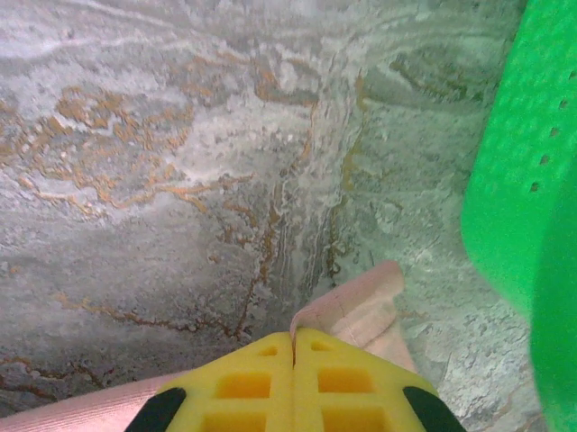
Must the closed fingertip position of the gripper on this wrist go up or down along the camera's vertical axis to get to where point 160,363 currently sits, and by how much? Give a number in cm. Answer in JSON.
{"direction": "down", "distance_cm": 2.6}

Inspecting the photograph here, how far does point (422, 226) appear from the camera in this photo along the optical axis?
0.15m

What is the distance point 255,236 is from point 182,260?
0.03m

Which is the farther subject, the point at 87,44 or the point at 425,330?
the point at 425,330

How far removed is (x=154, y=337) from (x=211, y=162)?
75 millimetres

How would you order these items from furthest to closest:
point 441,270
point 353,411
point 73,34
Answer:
point 441,270 → point 73,34 → point 353,411

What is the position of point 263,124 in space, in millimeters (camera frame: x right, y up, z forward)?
(-10, 36, 138)

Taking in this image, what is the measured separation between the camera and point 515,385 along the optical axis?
0.16m

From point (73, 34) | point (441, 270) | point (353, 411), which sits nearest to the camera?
point (353, 411)

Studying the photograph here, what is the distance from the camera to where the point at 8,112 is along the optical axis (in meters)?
0.13

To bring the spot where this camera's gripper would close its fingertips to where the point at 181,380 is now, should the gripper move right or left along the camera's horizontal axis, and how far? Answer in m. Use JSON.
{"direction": "left", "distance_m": 0.022}

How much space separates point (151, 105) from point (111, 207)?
4.2cm

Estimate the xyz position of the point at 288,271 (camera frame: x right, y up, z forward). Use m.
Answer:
(0.000, -0.023, 0.145)

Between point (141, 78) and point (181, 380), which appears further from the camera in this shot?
point (141, 78)

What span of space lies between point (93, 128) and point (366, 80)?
0.11 m

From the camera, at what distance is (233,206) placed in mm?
140

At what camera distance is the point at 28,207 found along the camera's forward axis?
0.13 m

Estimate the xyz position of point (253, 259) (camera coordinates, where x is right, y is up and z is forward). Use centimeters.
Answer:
(-1.5, -1.8, 14.3)

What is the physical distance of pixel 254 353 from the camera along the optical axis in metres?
0.08

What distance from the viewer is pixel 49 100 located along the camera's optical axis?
5.13 inches

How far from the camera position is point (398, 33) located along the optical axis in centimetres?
13.8

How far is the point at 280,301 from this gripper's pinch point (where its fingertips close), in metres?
0.05

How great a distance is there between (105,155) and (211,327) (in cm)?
8.0

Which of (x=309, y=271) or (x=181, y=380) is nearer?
(x=181, y=380)

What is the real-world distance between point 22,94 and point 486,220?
0.17 meters

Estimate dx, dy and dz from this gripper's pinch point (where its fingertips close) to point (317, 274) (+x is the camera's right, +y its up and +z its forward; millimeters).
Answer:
(11, 11, 53)

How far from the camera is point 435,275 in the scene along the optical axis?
15.1 centimetres
